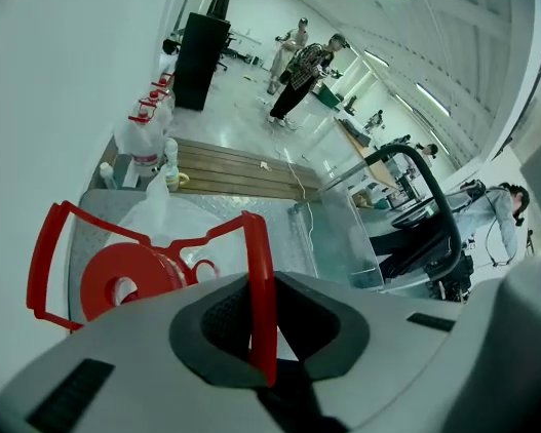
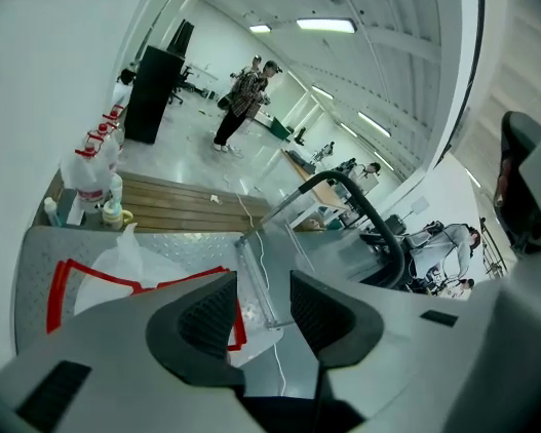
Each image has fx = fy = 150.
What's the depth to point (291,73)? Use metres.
3.94
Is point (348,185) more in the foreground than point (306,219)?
Yep.
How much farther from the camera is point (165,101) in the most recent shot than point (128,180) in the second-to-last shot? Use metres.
0.44
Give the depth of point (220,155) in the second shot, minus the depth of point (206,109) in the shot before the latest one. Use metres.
0.73
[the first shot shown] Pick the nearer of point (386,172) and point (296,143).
point (386,172)
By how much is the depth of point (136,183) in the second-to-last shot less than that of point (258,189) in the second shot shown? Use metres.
1.56
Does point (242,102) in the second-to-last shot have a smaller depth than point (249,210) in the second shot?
Nope.
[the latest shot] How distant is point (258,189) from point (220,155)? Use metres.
0.85
